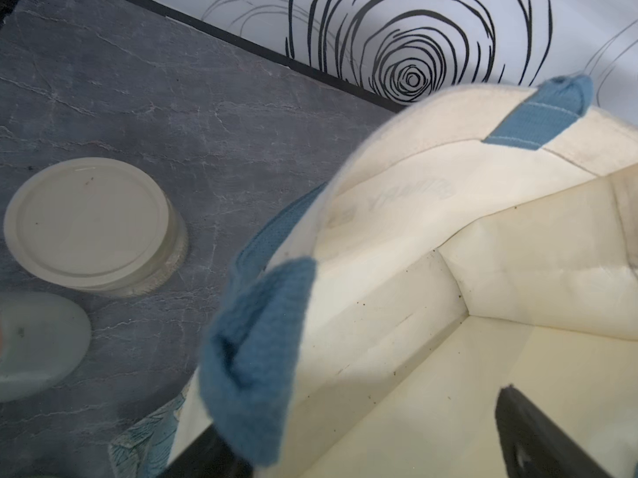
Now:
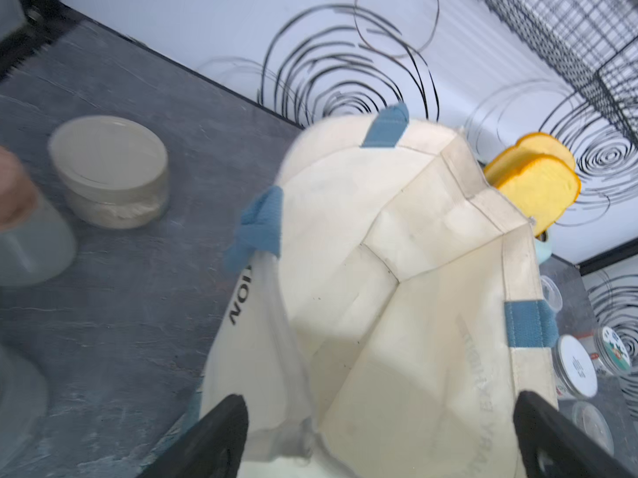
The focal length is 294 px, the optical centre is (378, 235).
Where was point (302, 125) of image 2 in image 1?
[348, 84]
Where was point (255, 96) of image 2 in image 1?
[283, 48]
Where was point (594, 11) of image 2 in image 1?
out of view
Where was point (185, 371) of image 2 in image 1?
hidden
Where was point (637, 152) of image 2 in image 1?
out of view
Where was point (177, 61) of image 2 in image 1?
[175, 8]
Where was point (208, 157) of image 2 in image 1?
[231, 162]
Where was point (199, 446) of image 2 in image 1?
on the gripper
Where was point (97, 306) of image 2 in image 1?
[128, 396]
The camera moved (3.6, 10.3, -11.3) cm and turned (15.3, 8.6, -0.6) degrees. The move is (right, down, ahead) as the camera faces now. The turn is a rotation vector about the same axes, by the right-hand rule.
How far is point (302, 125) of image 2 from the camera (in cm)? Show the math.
In image 1: (348, 84)
Lens distortion: small, but non-square pixels can throw off triangulation
Estimated depth ≈ 54.0 cm
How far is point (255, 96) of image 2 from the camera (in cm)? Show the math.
In image 1: (283, 48)
Lens distortion: small, but non-square pixels can throw off triangulation
Estimated depth ≈ 49.9 cm
